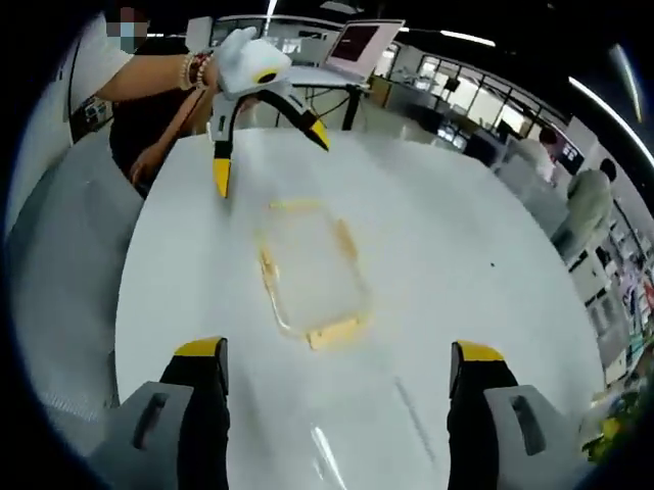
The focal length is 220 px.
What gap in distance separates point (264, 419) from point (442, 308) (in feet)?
0.800

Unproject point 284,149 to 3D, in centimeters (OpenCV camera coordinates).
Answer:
(-10.6, -21.0, 41.7)

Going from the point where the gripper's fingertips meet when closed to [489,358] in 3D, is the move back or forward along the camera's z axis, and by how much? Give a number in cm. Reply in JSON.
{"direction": "back", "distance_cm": 5.5}

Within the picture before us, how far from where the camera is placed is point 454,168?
603 millimetres

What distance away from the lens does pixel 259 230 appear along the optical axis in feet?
0.878

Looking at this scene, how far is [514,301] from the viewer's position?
29.1cm

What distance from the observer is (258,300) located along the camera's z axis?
0.210 metres

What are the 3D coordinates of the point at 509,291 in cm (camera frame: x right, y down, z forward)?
(33.0, 8.1, 30.5)

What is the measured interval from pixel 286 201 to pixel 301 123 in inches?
4.66

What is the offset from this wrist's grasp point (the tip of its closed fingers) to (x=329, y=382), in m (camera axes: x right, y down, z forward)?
(-0.016, 0.070, 0.047)

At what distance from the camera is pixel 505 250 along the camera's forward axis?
0.385 m

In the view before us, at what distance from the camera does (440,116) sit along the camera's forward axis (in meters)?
3.712

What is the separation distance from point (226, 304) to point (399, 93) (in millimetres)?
5256

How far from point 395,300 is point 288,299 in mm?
125

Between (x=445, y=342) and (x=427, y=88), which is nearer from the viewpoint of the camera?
(x=445, y=342)

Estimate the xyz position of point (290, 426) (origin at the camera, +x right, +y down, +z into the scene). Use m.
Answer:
(-0.039, 0.157, 0.140)

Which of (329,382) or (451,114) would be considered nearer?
(329,382)

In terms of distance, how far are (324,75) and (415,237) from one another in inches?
22.14

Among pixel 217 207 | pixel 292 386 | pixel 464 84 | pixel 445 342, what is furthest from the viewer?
pixel 464 84

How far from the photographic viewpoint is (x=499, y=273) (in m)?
0.329

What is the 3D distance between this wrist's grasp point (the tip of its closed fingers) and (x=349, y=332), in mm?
88

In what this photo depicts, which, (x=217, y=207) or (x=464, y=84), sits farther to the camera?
(x=464, y=84)

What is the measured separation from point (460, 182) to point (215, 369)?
68.2cm

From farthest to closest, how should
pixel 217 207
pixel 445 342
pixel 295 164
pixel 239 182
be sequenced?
pixel 295 164, pixel 239 182, pixel 217 207, pixel 445 342

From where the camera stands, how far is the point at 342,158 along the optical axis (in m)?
0.438

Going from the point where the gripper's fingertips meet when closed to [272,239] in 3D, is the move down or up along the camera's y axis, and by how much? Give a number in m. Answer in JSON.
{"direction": "up", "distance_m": 0.067}

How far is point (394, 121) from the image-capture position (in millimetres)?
3437
